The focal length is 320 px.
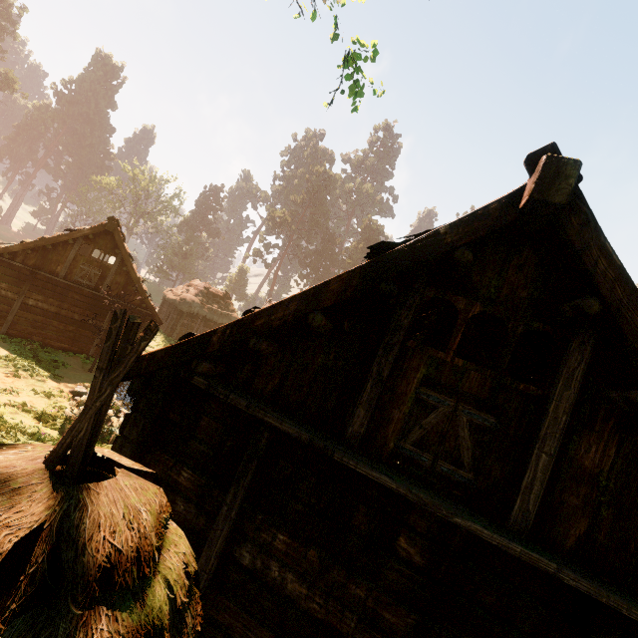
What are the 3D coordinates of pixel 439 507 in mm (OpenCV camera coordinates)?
(1325, 2084, 3520)

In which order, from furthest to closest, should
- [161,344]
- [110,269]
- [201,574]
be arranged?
1. [161,344]
2. [110,269]
3. [201,574]

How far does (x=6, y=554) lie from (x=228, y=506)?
10.0 feet

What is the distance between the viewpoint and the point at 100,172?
7225 cm

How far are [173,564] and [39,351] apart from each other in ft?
64.5

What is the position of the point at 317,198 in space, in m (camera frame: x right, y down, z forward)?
(-0.29, -23.57, 62.59)

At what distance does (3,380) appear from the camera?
39.4 feet

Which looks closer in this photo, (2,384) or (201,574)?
(201,574)

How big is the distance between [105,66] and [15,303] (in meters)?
80.4

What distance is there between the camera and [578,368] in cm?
376

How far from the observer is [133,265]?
19406 mm

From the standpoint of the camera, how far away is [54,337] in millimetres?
17922

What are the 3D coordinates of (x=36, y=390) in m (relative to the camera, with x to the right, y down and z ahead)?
(-10.98, 2.77, 12.39)

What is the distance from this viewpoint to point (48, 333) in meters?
17.8

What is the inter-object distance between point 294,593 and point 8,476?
360 centimetres

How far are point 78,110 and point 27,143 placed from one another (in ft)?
40.1

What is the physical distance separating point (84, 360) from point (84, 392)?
18.1ft

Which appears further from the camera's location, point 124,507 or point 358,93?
point 358,93

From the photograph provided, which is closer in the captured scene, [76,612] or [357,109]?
[76,612]

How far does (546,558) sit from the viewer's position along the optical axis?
3.24m

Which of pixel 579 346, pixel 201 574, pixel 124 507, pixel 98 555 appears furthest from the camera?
pixel 201 574

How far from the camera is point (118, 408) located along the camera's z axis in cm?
1300

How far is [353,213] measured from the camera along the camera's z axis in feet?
261
